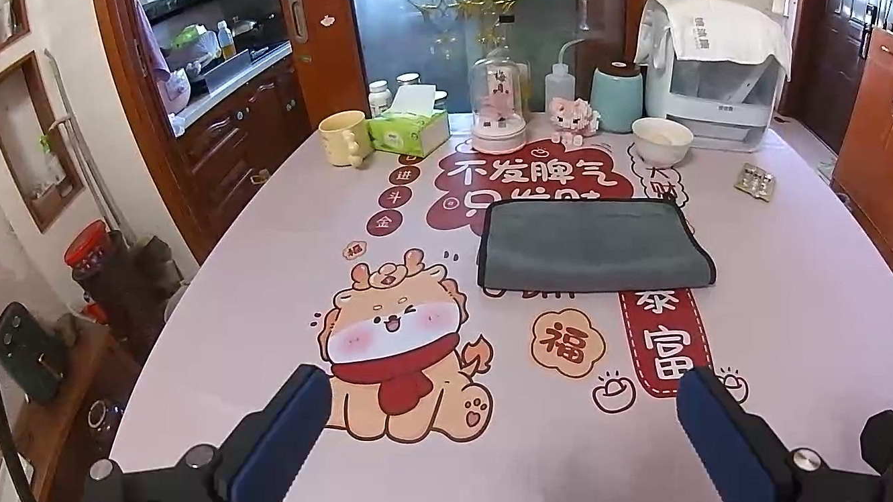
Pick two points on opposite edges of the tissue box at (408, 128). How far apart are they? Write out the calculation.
Real size: about 8.1 cm
Opposite edges: (408, 112), (410, 154)
Apparent size = sqrt((410 - 408)^2 + (154 - 112)^2) = 42 px
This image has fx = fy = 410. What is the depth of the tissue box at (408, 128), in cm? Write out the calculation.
Depth = focal length * real size / apparent size = 410 * 8.1 / 42 = 79.1 cm
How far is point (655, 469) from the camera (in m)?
0.326
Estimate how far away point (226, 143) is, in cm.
144.5
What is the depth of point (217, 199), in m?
1.407
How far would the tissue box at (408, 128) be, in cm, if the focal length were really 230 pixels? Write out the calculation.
Depth = focal length * real size / apparent size = 230 * 8.1 / 42 = 44.4 cm
